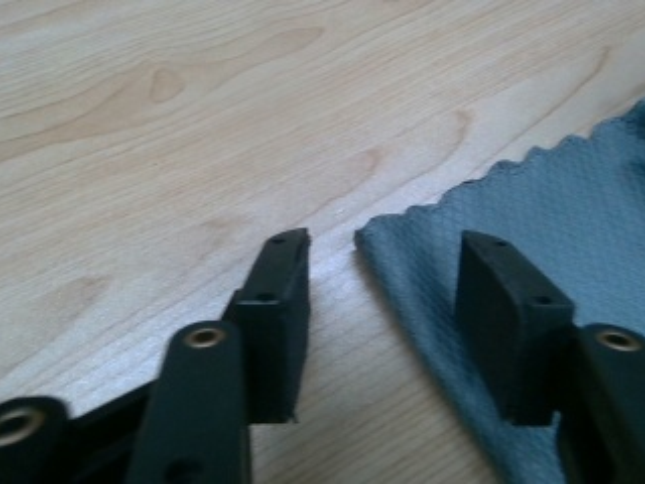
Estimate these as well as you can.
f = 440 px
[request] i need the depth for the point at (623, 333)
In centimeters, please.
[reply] About 6.4cm.
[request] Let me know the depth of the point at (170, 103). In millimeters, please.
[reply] It's roughly 143mm from the lens.
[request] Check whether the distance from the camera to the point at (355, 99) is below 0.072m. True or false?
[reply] False.
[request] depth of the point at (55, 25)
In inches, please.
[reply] Depth: 6.3in.
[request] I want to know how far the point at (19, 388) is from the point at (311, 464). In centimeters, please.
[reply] roughly 7.0cm
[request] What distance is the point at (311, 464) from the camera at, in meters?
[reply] The point at (311, 464) sits about 0.095m away.
